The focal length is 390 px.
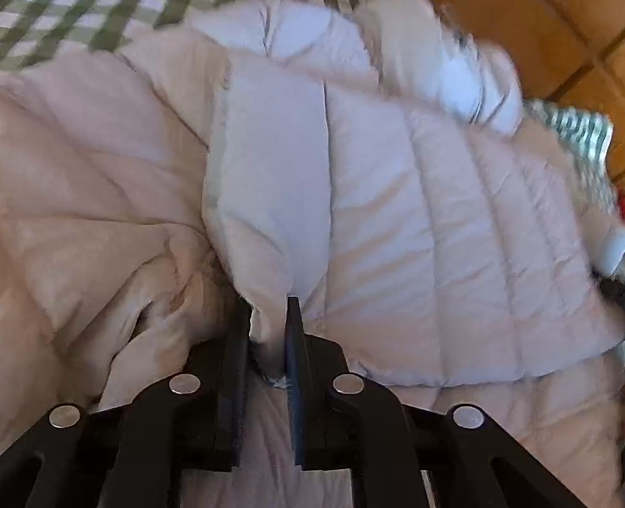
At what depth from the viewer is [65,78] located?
0.453ft

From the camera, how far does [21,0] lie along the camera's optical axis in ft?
0.49

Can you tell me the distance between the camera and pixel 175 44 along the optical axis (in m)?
0.17

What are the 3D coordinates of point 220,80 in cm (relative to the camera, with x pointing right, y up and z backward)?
(-4.2, 8.1, -16.5)

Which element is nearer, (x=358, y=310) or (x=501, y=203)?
(x=358, y=310)

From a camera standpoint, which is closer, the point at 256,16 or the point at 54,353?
the point at 54,353

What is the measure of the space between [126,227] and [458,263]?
140 mm

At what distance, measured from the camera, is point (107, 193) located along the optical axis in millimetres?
118

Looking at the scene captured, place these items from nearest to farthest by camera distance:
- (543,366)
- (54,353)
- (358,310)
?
(54,353) → (358,310) → (543,366)

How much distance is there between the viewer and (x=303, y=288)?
5.16 inches

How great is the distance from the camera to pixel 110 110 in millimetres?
140

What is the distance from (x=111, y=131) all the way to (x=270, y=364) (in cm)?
11.0

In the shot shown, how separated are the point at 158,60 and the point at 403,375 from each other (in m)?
0.18

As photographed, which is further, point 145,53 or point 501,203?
point 501,203

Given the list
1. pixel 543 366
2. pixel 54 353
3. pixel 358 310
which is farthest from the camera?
pixel 543 366

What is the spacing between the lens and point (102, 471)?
0.200 ft

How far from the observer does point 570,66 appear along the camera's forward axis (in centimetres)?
50.3

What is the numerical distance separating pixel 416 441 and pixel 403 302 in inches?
3.23

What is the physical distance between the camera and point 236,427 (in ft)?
0.24

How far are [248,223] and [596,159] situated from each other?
80.6 centimetres

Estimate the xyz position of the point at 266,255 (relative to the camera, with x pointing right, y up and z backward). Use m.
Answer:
(-0.014, -0.001, -0.121)

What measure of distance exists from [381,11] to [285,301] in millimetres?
238

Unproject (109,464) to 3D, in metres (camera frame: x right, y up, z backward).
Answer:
(-0.039, -0.044, -0.062)
